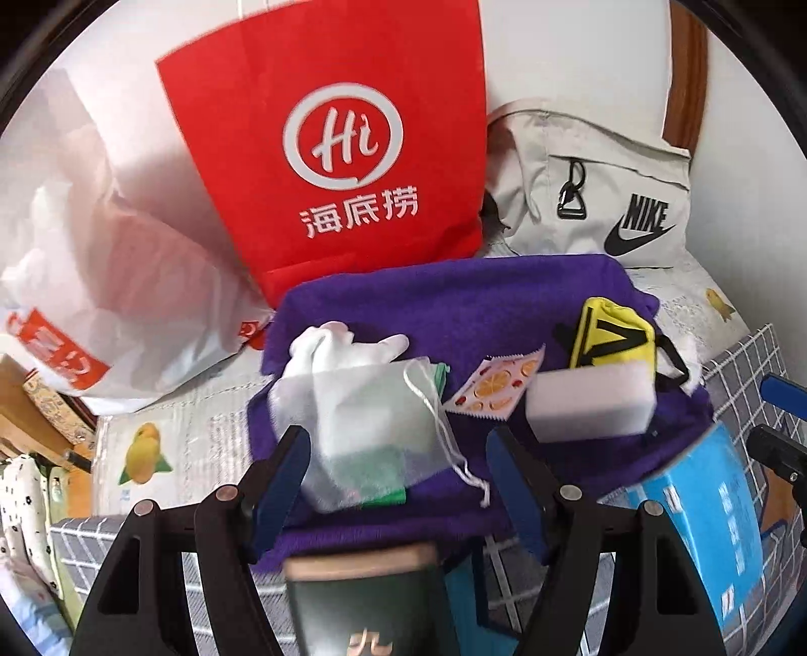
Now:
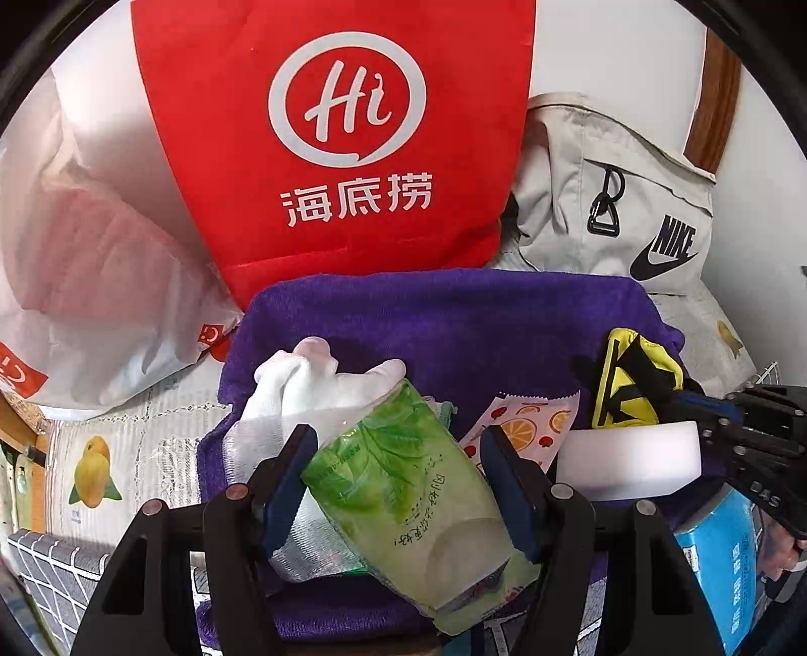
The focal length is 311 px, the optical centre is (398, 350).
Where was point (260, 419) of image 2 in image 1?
[296, 377]
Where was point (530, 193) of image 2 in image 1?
[505, 191]
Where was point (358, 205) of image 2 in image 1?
[361, 216]
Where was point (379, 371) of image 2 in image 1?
[386, 342]
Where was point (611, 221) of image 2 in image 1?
[578, 206]
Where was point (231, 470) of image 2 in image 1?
[275, 416]
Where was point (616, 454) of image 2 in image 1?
[575, 389]
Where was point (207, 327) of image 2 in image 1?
[244, 324]
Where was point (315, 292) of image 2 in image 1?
[333, 288]
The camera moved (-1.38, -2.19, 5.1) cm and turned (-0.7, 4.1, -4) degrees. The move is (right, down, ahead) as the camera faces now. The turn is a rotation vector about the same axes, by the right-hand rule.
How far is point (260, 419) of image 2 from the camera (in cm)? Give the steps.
Same point in image 1: (296, 377)
Lens distortion: too large to triangulate
Depth ≈ 12.9 cm
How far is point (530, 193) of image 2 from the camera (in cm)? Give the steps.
Same point in image 1: (505, 191)
Lens distortion: too large to triangulate
Depth ≈ 22.2 cm
